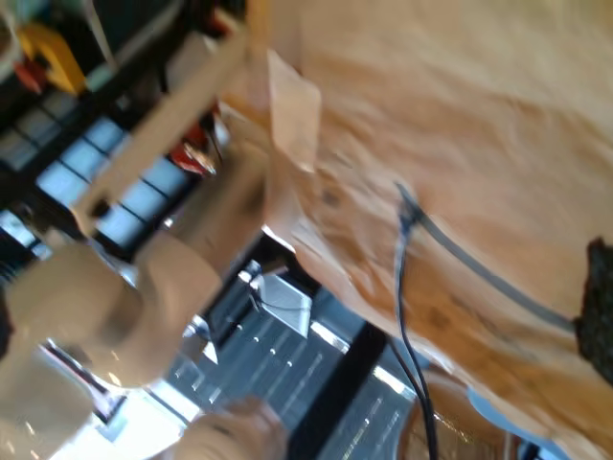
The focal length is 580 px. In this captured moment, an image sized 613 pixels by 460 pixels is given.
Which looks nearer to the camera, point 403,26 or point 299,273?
point 403,26

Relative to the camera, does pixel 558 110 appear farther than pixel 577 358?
No

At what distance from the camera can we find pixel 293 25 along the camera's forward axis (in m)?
0.395

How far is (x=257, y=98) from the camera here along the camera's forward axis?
614mm

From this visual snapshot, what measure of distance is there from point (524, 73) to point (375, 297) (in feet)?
1.226

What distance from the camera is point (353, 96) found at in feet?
1.368

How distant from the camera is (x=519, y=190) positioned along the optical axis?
1.258ft

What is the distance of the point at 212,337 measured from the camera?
2064 millimetres

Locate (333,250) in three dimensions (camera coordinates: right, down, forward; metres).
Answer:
(0.031, 0.018, 0.619)

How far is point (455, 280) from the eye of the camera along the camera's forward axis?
1.738 ft

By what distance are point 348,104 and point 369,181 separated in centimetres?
8.3

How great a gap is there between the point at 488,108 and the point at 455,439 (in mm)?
2179

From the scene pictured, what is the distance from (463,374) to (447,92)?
0.365 metres

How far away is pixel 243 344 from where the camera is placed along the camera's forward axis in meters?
2.525

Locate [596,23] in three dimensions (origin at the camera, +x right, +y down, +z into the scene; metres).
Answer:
(0.123, -0.088, 0.247)

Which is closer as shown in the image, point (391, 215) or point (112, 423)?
point (391, 215)

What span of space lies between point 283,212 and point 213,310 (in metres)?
1.303

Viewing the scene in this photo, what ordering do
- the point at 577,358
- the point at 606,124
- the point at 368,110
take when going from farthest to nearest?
the point at 577,358
the point at 368,110
the point at 606,124

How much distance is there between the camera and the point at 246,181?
71.8 cm

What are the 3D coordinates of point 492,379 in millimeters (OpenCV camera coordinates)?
(193, 149, 601)

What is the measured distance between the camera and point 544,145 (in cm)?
33.7

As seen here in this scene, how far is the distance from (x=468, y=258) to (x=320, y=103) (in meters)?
0.178

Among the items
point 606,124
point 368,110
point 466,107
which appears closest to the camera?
point 606,124
